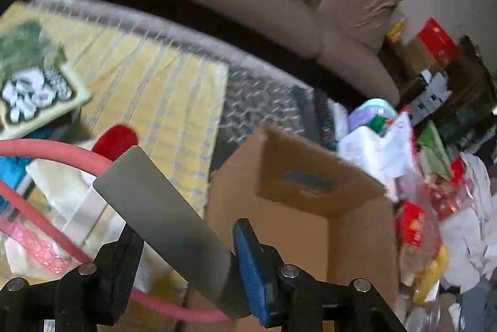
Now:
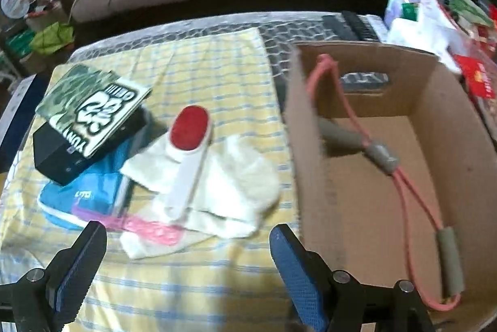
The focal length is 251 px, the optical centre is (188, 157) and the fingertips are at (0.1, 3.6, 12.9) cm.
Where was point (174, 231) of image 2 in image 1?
[62, 261]
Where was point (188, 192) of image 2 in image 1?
[88, 226]
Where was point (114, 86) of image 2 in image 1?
[56, 71]
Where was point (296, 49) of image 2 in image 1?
[264, 131]
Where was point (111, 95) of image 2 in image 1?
[47, 81]
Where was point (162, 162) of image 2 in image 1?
[71, 178]
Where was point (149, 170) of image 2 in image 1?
[55, 180]
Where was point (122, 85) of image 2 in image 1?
[64, 74]
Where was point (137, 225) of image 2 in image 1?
[27, 238]
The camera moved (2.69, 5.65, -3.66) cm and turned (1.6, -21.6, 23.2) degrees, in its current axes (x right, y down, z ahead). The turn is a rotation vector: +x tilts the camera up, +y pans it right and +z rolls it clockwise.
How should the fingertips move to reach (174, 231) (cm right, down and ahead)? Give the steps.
In image 1: (62, 261)
Lens distortion: too large to triangulate
Depth by eye ~ 28.3 cm
Right of the camera ~ -1.6 cm
Down from the camera ~ 8.6 cm
Offset = (right, down, depth) - fingertips = (-1.6, 8.6, 28.3) - (0.1, 3.6, 12.9) = (-1.7, 5.0, 15.4) cm
Between the fingers? no
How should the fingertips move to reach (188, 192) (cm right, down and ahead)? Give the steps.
In image 1: (88, 226)
Lens distortion: too large to triangulate
Depth by eye ~ 28.7 cm
Right of the camera = (x - centre x) * depth / focal length = (188 - 188) * 28.7 / 251 = 0.0 cm
Down from the camera = (y - centre y) * depth / focal length = (192 - 157) * 28.7 / 251 = 4.0 cm
Offset = (right, down, depth) - fingertips = (0.0, 4.0, 28.7) - (0.1, 3.6, 12.9) = (-0.1, 0.4, 15.8) cm
Between the fingers? no
